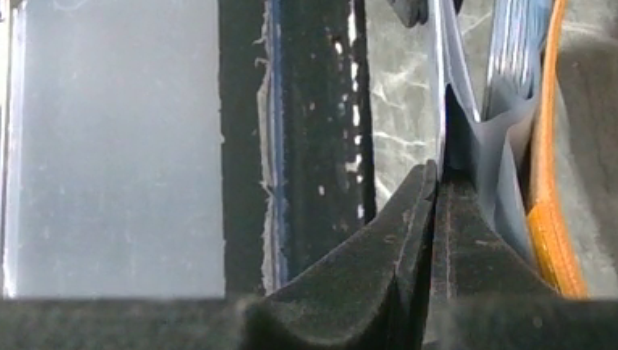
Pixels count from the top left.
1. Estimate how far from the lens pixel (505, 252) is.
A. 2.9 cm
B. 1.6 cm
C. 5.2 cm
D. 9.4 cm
D
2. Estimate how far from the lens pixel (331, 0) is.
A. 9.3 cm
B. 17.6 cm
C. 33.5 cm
C
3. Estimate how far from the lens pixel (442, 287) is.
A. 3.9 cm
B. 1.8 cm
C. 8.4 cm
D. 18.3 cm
C
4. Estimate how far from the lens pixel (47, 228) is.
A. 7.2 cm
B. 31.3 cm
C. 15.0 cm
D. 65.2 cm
D
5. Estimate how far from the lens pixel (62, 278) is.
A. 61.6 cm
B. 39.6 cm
A
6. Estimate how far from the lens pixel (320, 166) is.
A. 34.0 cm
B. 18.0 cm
A
